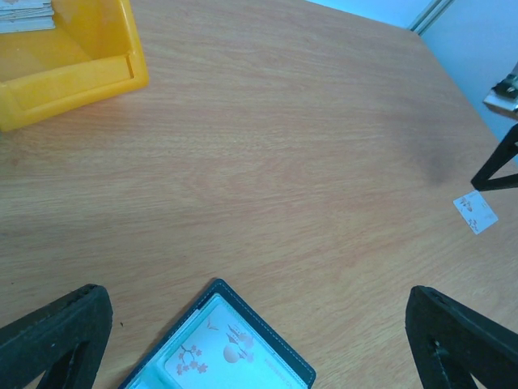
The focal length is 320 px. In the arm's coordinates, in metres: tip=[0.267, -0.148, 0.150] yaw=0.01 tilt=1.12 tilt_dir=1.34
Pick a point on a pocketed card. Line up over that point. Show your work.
Pocketed card: pixel (220, 346)
Where the gripper would land: (164, 357)
Offset right in the picture ≈ 0.035 m
Offset up in the picture ≈ 0.009 m
Picture right, in the arm's axes = (cos(yaw), sin(yaw)) = (cos(0.01), sin(0.01)) = (1.000, 0.010)
Picture up, in the arm's axes = (-sin(yaw), cos(yaw)) = (-0.010, 1.000)
Move = offset right × picture right + offset up × picture up = 0.035 × (1.000, 0.010) + 0.009 × (-0.010, 1.000) = (0.035, 0.009) m
New position = tip + move = (0.267, -0.148) + (0.035, 0.009) = (0.302, -0.139) m
Length of the move = √(0.035² + 0.009²) = 0.036 m
Lined up already (within 0.02 m)? 0.036 ≥ 0.02, so no
